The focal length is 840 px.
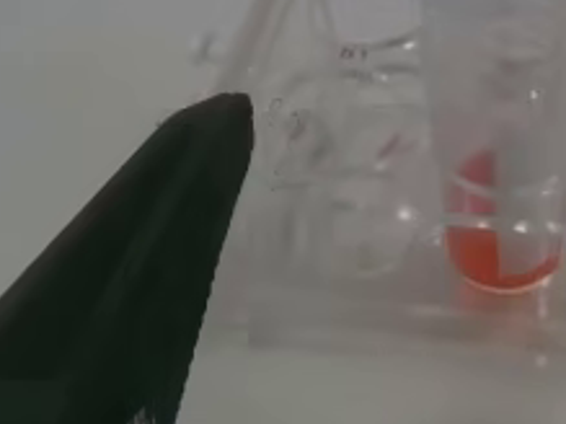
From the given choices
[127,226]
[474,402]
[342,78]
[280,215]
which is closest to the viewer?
[127,226]

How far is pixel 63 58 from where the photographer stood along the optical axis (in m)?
0.305

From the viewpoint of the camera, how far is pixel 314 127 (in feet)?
0.876

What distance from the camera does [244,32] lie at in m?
0.299

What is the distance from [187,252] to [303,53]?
0.196m

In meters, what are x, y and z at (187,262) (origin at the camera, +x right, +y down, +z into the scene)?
(-0.010, 0.006, 0.102)

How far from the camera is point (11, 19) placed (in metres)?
0.321

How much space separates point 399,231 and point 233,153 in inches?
4.89

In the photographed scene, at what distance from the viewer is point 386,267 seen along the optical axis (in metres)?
0.227

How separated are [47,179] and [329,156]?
8.4 centimetres

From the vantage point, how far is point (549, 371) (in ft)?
0.682

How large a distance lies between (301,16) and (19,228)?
0.113m

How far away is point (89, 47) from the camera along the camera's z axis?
306mm

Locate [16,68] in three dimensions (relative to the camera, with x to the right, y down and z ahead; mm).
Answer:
(-85, -48, 305)

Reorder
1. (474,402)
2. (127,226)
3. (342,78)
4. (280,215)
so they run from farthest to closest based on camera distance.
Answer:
1. (342,78)
2. (280,215)
3. (474,402)
4. (127,226)

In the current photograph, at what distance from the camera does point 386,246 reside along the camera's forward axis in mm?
231

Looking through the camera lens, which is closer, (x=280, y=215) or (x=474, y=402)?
(x=474, y=402)

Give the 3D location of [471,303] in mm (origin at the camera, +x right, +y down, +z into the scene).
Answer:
(50, 25, 221)

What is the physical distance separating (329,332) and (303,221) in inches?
1.40

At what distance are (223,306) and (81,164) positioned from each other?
7.1cm

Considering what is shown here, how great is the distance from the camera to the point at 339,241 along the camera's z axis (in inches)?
9.38

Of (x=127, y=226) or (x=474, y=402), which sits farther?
(x=474, y=402)
